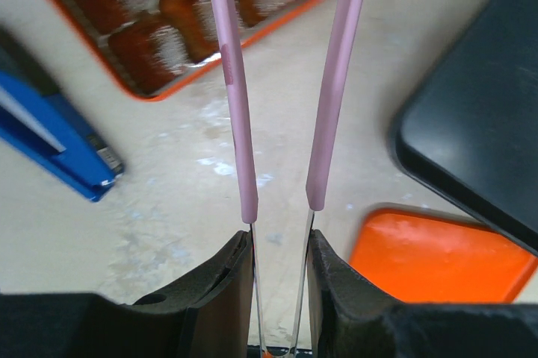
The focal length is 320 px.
If the gripper closed right now aiming at the blue stapler, on which side of the gripper, from the camera's view, would the blue stapler be left behind, right or left?
Left

In standard image coordinates, is the x value of the blue stapler greater than half the image width?
No

If the black tray seen at [501, 128] were pushed a little toward the left edge of the frame, would it get farther from the centre?
No

In a list sorted by increasing x-coordinate, would an object exactly at the image centre come after or before the black tray seen at [501, 128]?
Before

